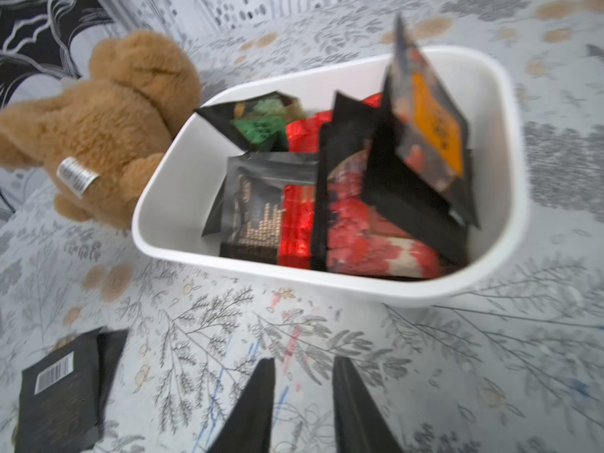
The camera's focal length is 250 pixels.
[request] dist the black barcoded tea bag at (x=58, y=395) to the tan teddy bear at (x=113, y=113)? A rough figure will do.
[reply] Approx. 227 mm.
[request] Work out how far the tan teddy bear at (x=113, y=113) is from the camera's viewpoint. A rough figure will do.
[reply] Approx. 237 mm.
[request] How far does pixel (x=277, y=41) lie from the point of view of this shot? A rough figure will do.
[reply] Approx. 408 mm.
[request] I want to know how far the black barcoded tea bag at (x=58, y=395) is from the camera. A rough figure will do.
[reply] Approx. 204 mm.
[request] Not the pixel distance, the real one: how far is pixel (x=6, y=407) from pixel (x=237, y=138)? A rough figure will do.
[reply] Approx. 308 mm.
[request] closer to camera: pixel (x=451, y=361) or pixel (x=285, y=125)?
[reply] Pixel (x=451, y=361).
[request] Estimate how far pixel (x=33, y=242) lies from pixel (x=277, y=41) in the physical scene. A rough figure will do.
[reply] Approx. 456 mm.
